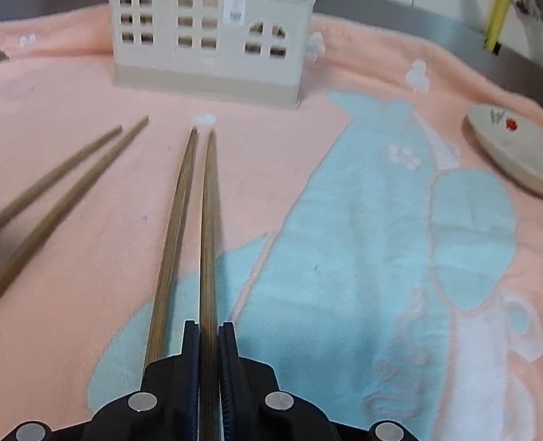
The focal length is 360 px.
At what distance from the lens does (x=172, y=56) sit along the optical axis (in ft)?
0.983

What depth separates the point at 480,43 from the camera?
15.09 inches

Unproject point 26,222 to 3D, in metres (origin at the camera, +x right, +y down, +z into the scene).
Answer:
(-0.139, -0.001, 0.171)

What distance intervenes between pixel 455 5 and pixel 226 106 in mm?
360

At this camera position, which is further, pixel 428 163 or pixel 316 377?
pixel 428 163

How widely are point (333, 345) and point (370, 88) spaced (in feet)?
1.153

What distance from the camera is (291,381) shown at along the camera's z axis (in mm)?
135

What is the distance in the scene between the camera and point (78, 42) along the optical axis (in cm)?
38.5

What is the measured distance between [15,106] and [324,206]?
0.304 meters

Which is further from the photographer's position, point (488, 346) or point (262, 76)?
point (262, 76)

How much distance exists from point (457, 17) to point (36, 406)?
1.878 feet

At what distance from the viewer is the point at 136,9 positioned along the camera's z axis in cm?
27.2

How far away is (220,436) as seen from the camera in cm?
10.1

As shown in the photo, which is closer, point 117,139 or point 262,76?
point 117,139

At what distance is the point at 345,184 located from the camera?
0.244 m

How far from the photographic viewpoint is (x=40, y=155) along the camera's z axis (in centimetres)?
22.0

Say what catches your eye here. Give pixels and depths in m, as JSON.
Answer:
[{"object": "cream plastic holder", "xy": [205, 34], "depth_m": 0.283}]

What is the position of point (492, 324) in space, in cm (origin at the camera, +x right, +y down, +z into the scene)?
(13.0, 5.5, 17.2)
